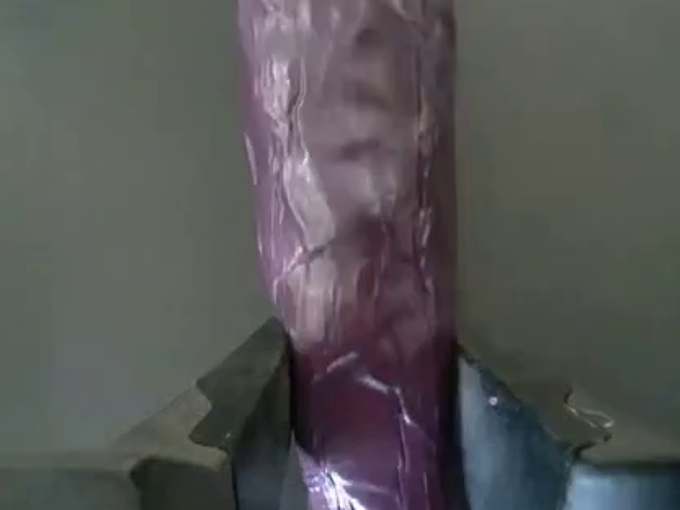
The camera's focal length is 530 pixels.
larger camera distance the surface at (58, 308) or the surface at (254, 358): the surface at (58, 308)
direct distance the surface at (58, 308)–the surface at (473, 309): 3.6 inches
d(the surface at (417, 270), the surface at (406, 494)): 1.5 inches
